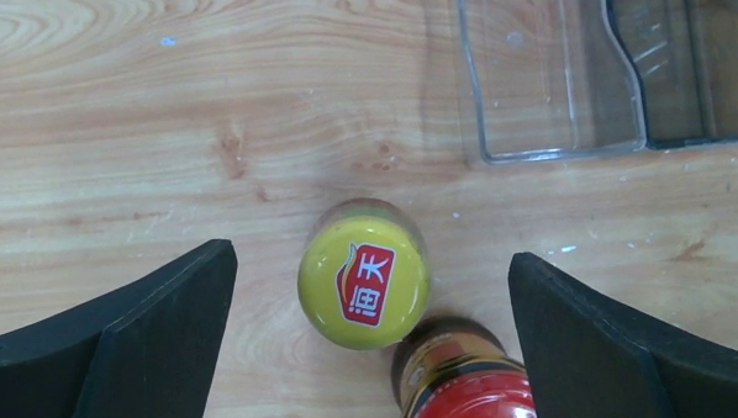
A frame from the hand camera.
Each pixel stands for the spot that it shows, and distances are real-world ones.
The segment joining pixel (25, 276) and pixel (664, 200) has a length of 388 millimetres.
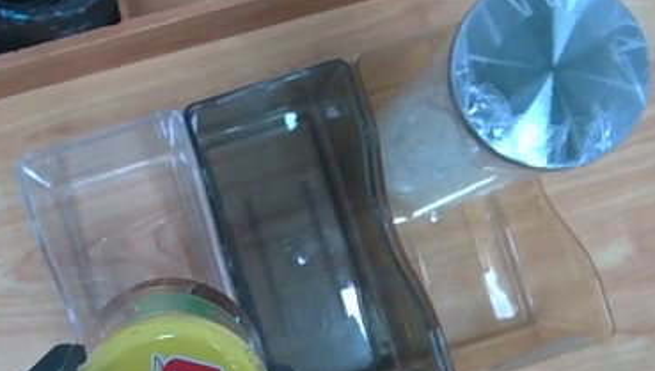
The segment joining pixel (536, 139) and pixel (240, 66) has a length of 193 millimetres.
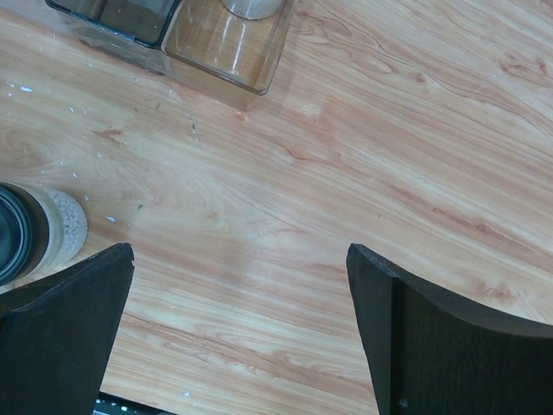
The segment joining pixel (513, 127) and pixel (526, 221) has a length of 97 millimetres.
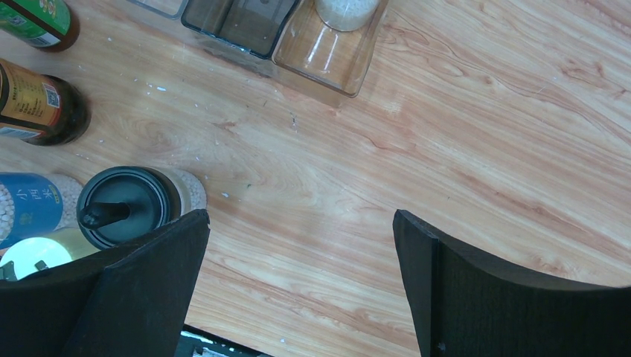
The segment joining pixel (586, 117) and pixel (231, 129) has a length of 407 millimetres.
